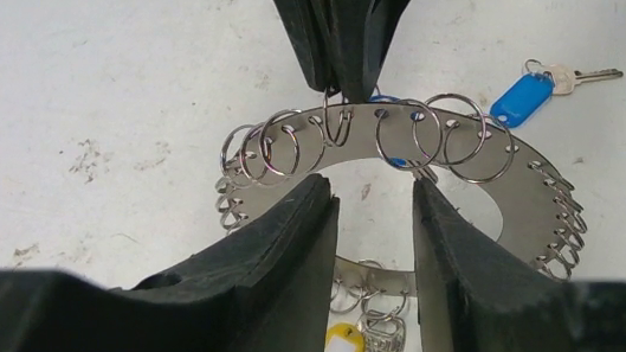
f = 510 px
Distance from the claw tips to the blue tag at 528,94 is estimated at 8.0 in.
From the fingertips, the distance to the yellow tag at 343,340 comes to 5.4 in.
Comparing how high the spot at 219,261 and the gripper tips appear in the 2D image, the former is lower.
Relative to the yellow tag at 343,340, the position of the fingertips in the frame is higher.
